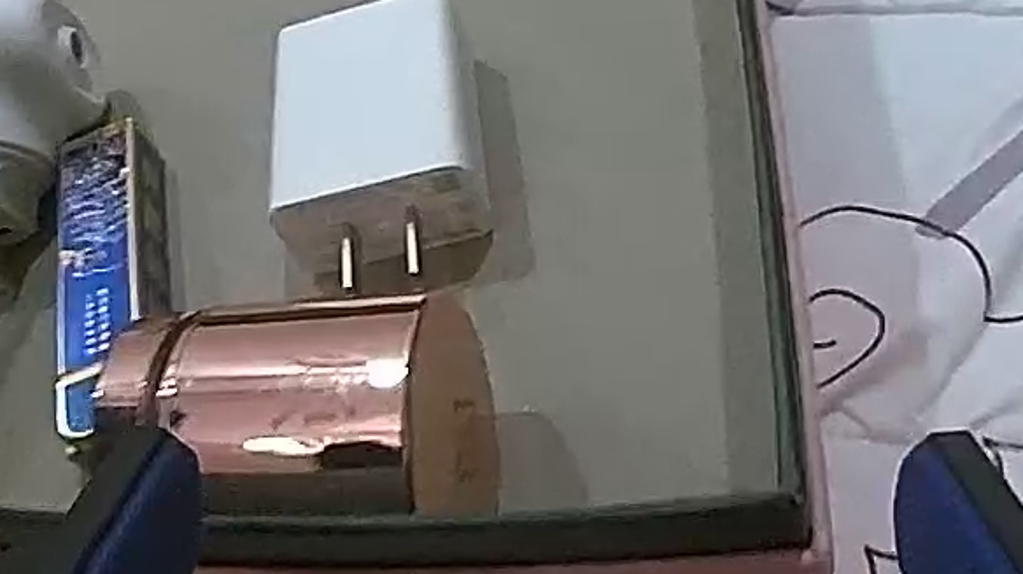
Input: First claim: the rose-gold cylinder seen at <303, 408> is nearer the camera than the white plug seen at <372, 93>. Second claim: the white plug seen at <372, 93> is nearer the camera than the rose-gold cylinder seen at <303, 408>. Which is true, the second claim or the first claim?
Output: the first claim
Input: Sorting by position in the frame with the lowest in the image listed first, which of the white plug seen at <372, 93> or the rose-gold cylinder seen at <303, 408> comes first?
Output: the rose-gold cylinder
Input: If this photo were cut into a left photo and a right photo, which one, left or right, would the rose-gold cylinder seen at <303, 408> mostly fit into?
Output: left
